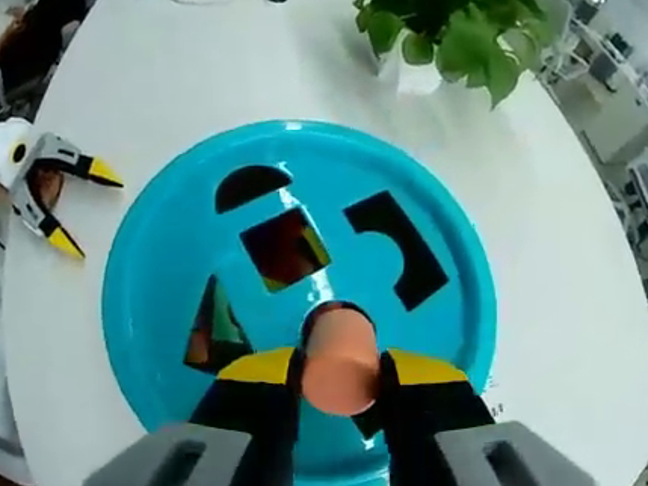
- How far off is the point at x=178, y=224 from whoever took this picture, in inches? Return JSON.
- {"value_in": 5.7}
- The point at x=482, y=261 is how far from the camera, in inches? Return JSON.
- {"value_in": 6.5}
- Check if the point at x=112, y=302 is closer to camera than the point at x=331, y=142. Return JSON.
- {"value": true}
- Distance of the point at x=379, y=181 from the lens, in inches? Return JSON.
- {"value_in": 7.1}
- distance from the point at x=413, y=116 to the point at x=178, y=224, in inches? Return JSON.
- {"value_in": 17.6}
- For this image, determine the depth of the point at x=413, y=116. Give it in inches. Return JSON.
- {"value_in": 18.9}
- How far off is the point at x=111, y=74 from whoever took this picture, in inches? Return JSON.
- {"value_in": 15.6}
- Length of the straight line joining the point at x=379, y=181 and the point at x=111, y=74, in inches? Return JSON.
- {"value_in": 20.3}
